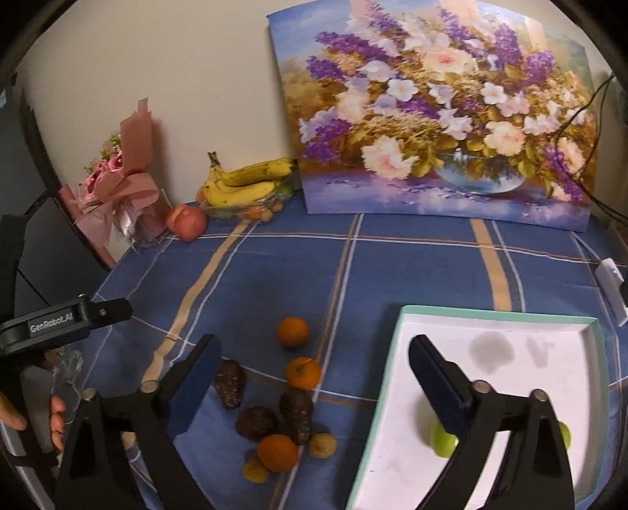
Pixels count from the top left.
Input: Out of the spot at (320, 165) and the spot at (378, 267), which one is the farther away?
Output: the spot at (320, 165)
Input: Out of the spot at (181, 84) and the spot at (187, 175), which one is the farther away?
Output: the spot at (187, 175)
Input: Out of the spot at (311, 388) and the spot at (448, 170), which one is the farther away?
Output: the spot at (448, 170)
